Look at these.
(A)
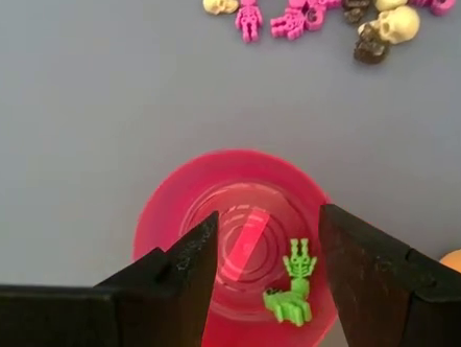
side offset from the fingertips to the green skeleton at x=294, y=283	2.9 cm right
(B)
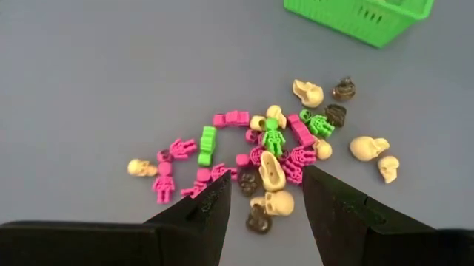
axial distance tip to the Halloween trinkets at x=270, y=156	8.2 cm
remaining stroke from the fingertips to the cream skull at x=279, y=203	6.3 cm
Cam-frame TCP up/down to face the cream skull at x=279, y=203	Down
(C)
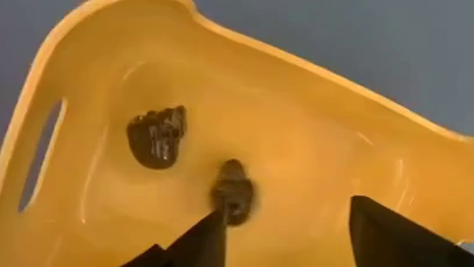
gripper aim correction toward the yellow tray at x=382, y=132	4.6 cm right; 0.9 cm up
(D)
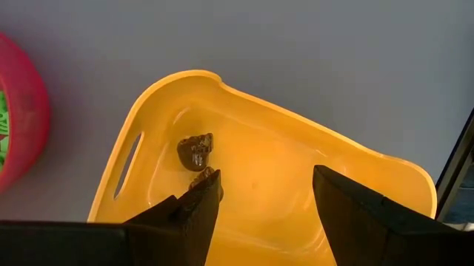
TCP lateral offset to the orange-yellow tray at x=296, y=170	3.0 cm right
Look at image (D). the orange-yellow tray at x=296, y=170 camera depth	16.9 cm
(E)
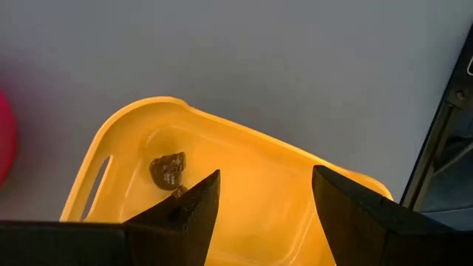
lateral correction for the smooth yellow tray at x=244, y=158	0.6 cm left
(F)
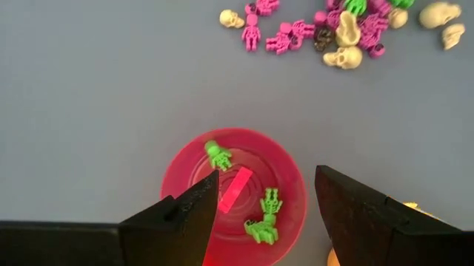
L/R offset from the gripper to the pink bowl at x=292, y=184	3.6 cm right
